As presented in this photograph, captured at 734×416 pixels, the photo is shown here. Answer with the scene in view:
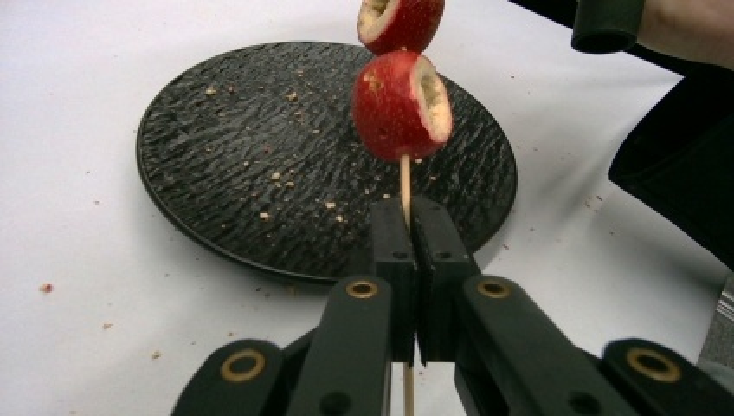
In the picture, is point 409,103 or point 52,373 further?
point 52,373

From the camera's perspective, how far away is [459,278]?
0.08 meters

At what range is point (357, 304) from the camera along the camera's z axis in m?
0.07

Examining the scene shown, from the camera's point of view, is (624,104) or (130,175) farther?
(624,104)

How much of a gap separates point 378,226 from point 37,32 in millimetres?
337

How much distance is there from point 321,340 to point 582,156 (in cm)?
27.8

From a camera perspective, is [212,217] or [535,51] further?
[535,51]

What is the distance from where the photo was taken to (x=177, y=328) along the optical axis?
0.15m

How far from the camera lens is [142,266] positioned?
16.5 cm

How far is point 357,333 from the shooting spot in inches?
2.36

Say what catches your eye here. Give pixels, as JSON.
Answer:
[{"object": "skewer", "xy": [402, 182]}]

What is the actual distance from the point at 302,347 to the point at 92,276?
0.451 ft

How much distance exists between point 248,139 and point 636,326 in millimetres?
224

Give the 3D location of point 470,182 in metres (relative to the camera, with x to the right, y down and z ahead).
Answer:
(0.058, -0.014, 0.211)

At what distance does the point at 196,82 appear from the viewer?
229 mm

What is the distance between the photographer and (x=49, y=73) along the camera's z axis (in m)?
0.25

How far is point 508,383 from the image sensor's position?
5.4cm

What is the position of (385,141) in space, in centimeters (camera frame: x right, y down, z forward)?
(0.5, -1.7, 9.6)
